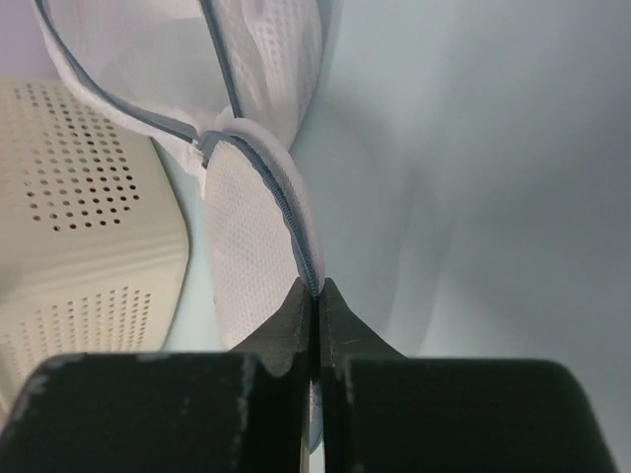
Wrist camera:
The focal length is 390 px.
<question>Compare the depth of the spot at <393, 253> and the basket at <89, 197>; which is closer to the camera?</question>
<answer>Going with the spot at <393, 253>.</answer>
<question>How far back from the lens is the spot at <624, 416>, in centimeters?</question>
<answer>Depth: 11.2 cm.</answer>
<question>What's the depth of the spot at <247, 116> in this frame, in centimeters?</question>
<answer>Approximately 18.6 cm.</answer>
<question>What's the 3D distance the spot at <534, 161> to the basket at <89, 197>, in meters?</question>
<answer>Around 0.294 m, point to point.</answer>
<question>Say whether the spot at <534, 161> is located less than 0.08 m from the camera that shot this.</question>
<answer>Nope</answer>
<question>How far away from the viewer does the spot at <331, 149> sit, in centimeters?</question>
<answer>The depth is 18.9 cm.</answer>
